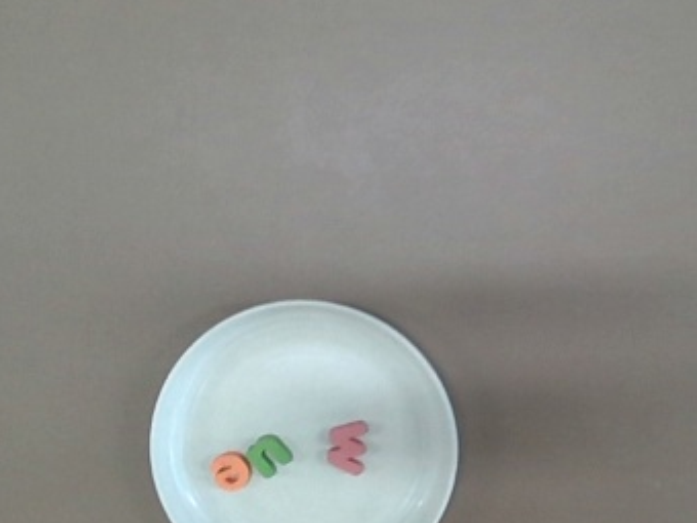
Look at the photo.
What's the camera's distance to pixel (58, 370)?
~21.7 inches
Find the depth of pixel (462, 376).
~20.7 inches
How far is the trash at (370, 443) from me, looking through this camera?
The camera can't see the trash from here.
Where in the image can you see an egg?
The camera can't see the egg from here.
